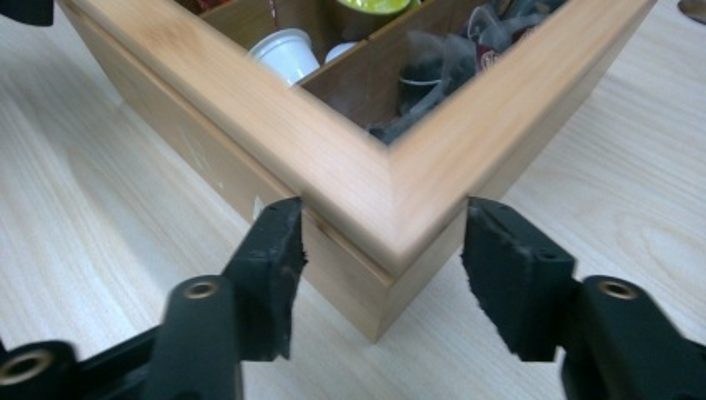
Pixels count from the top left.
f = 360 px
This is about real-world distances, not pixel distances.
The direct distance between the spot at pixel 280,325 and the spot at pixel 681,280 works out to 21 cm.
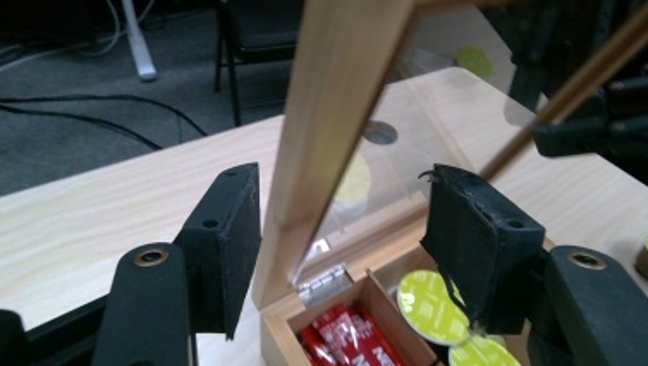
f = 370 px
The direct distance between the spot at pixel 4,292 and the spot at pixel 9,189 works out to 106 cm.
